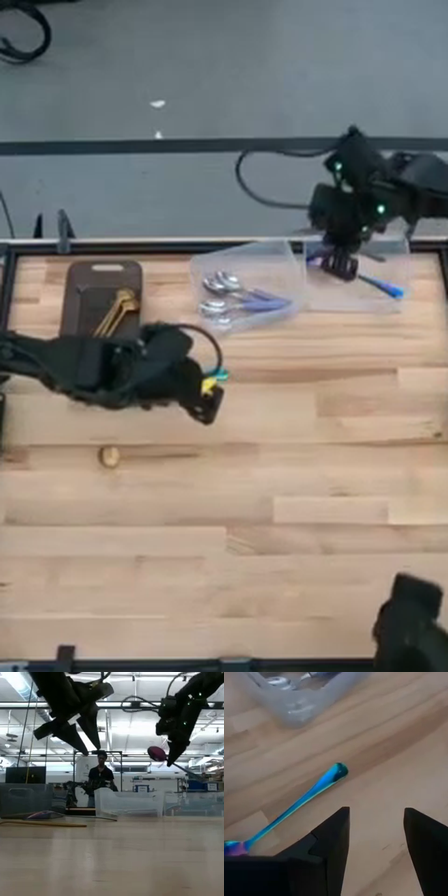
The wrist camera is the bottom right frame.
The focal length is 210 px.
Operator: Estimate how far the iridescent spoon located at (283,816) sits to the left or right of the gripper tips.
A) 97 millimeters to the right
B) 97 millimeters to the left
Robot: B
Operator: How much farther forward along the gripper's axis is the iridescent spoon located at (283,816) than the fingertips?
A) 170 millimeters
B) 106 millimeters
Robot: B
